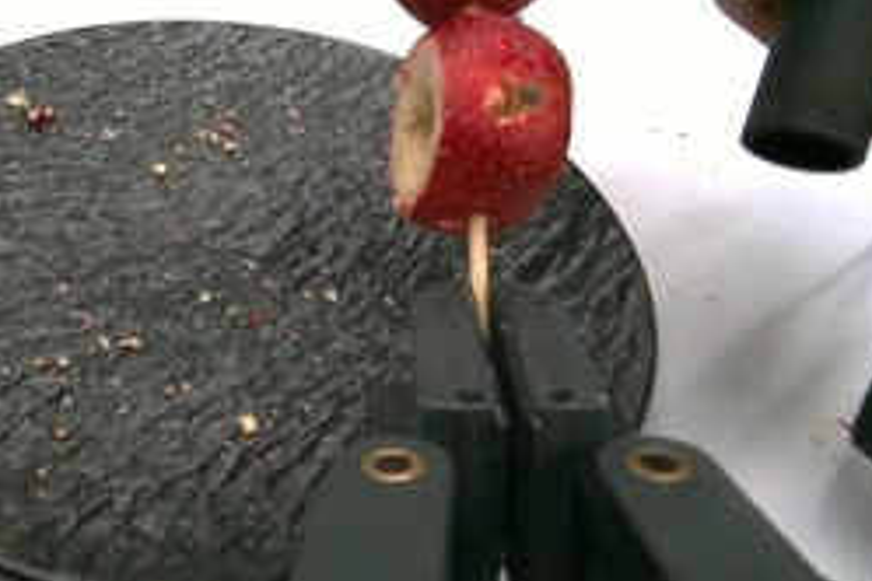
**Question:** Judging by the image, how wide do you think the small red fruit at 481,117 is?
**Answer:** I'd say 2.3 cm.

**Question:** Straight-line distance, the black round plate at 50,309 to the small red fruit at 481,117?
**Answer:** Around 12.7 cm, point to point.

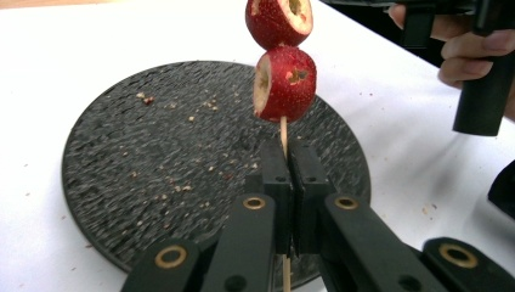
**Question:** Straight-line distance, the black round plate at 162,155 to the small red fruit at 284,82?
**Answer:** Around 12.5 cm, point to point.

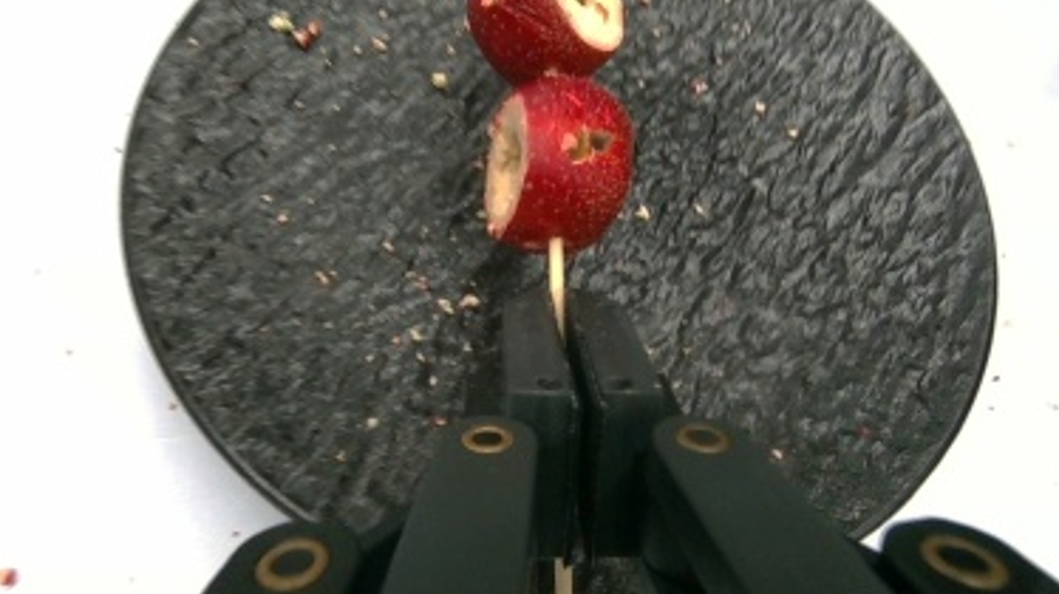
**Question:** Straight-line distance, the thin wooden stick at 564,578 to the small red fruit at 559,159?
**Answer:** Around 6.2 cm, point to point.

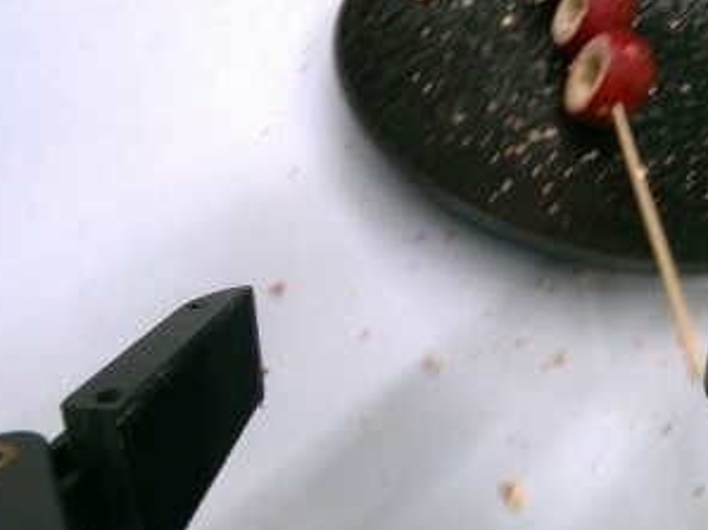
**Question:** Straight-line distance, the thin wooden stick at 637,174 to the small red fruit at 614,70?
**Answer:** Around 3.6 cm, point to point.

